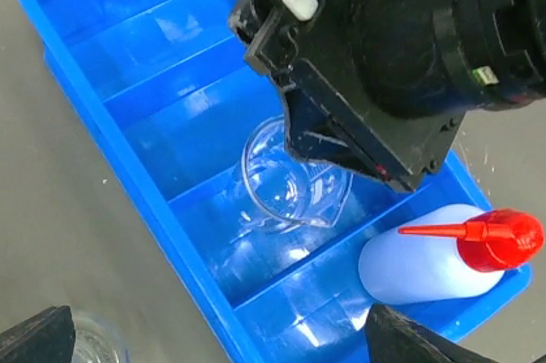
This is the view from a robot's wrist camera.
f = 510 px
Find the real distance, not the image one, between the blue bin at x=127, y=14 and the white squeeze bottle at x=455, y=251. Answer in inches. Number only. 12.3
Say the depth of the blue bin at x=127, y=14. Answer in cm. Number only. 41.5
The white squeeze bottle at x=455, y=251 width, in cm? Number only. 5.7
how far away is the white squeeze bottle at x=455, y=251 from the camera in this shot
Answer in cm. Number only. 29.6
